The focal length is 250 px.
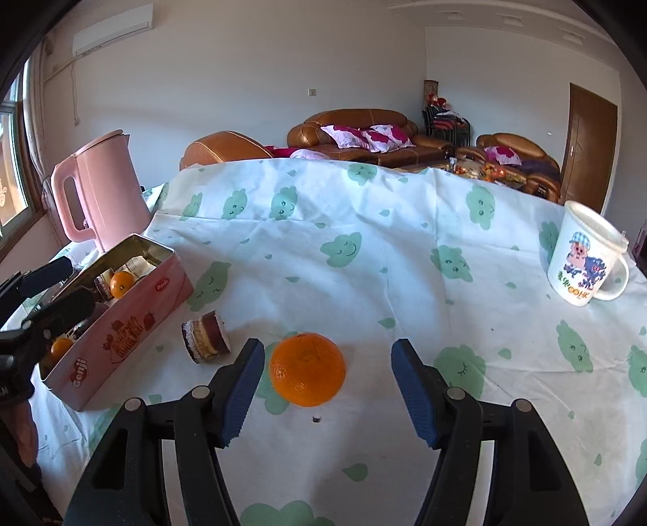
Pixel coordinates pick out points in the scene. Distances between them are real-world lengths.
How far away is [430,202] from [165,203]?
19.29 inches

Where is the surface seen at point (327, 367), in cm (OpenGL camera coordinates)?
(0.1, -5.0, -13.4)

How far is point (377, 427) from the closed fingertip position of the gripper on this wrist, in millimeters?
61

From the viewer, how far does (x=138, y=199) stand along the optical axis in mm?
365

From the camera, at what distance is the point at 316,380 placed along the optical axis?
0.423ft

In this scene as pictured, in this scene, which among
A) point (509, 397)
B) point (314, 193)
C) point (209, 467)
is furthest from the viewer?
point (314, 193)

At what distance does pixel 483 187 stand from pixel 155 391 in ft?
1.441

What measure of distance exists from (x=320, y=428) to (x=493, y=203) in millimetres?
333

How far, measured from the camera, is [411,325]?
0.186 metres

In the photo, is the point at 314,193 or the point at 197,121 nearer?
the point at 314,193

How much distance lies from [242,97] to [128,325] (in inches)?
102.65

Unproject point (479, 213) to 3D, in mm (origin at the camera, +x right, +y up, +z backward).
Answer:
(206, 87, -280)

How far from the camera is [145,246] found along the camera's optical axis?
0.891ft

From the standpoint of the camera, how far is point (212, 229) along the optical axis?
0.344m

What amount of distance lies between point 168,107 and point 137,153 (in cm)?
49.8

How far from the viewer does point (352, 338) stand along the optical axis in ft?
0.606

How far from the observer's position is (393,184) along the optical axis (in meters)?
0.312

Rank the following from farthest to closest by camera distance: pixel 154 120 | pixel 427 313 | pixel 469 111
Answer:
pixel 469 111 → pixel 154 120 → pixel 427 313

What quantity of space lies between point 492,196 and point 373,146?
7.862 ft

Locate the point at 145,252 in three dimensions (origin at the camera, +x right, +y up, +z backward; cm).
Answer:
(-26.1, 3.8, -28.8)

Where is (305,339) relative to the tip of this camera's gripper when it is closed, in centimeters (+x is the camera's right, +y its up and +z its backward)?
(-1.4, -0.1, -1.9)

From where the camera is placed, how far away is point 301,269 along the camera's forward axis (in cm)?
25.2

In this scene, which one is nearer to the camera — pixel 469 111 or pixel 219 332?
pixel 219 332

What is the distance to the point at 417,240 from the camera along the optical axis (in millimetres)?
283

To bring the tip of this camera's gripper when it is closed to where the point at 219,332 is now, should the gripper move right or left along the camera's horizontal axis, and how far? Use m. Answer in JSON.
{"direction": "left", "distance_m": 0.076}

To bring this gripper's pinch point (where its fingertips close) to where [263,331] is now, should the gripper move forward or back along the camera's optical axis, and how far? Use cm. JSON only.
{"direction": "forward", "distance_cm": 6.4}

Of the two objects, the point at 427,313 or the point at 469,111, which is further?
the point at 469,111
